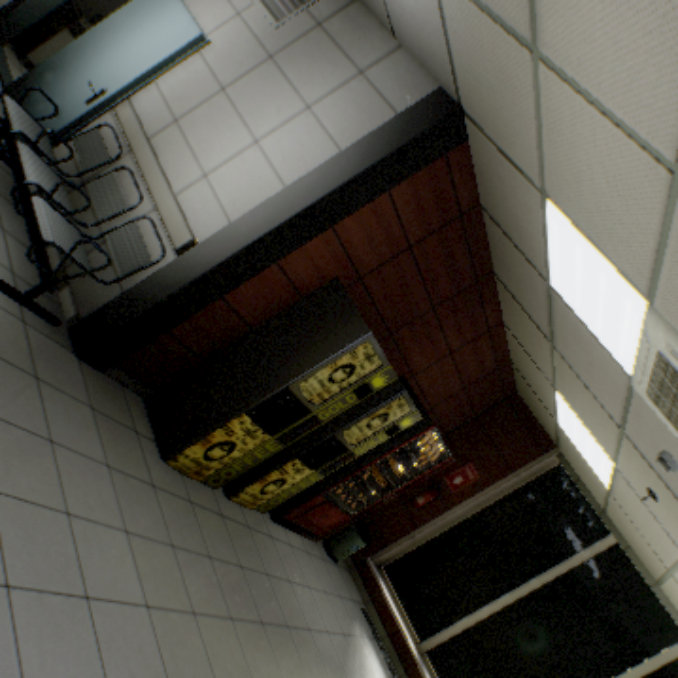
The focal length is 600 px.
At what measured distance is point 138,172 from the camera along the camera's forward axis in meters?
5.33

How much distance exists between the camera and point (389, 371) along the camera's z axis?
16.8 feet

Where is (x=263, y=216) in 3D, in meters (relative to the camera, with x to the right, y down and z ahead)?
(-0.54, -0.86, 4.54)

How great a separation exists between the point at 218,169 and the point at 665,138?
136 inches

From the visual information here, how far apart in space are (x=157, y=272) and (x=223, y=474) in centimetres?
180

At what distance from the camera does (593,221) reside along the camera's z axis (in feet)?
11.1

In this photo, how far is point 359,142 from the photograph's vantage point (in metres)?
4.56

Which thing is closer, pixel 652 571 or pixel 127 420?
pixel 127 420

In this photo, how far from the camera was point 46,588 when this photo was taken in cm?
278

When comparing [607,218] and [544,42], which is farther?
[607,218]

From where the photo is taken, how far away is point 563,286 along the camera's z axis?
436cm

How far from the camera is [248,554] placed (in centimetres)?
520

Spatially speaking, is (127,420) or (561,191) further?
(127,420)

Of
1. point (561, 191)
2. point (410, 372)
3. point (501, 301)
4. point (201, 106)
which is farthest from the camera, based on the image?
point (410, 372)

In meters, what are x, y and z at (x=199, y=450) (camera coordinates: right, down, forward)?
(-1.11, 0.91, 4.77)

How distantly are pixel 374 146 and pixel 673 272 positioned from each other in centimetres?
234

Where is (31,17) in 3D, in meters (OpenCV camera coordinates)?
(-3.57, -3.67, 7.60)

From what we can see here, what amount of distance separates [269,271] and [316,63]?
1.80 meters

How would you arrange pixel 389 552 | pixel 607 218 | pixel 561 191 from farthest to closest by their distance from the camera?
1. pixel 389 552
2. pixel 561 191
3. pixel 607 218

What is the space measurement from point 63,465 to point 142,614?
98 cm

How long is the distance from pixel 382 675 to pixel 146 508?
13.6 feet

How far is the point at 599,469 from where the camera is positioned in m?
6.35

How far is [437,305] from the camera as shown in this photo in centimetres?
607
